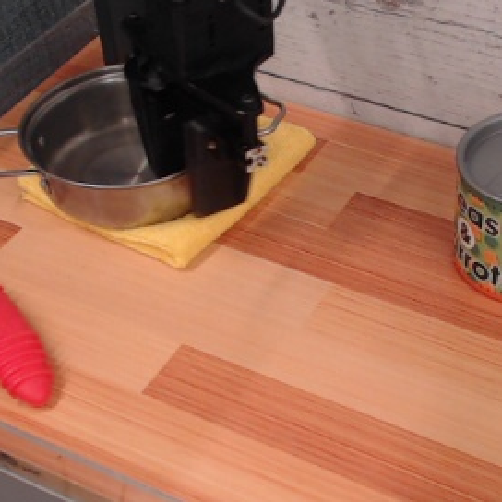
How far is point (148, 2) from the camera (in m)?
0.455
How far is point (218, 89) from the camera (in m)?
0.448
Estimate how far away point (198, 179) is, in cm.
47.5
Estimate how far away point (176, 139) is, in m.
0.514
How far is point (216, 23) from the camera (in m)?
0.454
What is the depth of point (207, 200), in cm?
48.0
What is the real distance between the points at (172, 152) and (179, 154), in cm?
0.4
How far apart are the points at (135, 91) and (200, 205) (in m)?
0.059
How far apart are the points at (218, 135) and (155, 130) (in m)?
0.056
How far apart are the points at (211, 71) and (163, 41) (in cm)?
2.3
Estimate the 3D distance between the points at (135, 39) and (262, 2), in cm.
6.2
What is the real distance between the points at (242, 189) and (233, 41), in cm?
6.6
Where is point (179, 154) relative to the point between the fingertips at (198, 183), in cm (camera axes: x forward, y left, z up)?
0.9, 1.0, 1.5
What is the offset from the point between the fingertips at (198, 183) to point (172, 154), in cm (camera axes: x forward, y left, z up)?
0.6, 1.3, 1.4
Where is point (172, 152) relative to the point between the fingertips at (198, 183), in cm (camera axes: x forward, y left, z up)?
0.6, 1.3, 1.5
